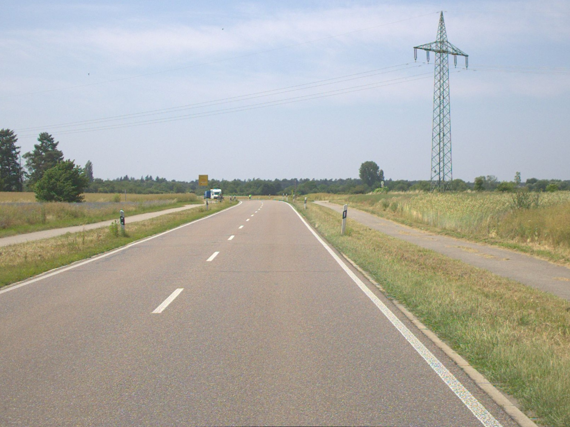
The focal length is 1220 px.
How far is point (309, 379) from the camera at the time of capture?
9.91 meters

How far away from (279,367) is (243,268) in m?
13.7

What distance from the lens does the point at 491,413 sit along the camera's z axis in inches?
334

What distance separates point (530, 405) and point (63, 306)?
8.67 meters

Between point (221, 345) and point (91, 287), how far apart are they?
7.66m

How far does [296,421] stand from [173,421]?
0.82 metres

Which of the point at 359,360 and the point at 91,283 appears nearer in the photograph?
the point at 359,360

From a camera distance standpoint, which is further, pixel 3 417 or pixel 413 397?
pixel 413 397

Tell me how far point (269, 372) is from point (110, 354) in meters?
1.79

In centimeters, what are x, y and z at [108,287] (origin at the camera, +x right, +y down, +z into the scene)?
(-276, 115, 1914)

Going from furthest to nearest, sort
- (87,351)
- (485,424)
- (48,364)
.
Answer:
(87,351), (48,364), (485,424)

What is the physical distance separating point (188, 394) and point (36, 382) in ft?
4.45

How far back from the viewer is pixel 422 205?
74.0m

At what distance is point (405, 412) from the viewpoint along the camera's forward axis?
8402mm

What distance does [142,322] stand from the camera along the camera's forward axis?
14.1 m

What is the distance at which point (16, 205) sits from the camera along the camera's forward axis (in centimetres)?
5832

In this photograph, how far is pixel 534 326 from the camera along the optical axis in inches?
555

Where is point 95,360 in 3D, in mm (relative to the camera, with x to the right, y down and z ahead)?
(-1683, 1301, 10843)

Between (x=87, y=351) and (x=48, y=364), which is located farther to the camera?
(x=87, y=351)

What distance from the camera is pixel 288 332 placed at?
13.2 metres

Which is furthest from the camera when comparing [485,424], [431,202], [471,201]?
[431,202]

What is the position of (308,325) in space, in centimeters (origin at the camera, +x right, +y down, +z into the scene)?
(27, 126, 1381)

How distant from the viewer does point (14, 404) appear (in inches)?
342
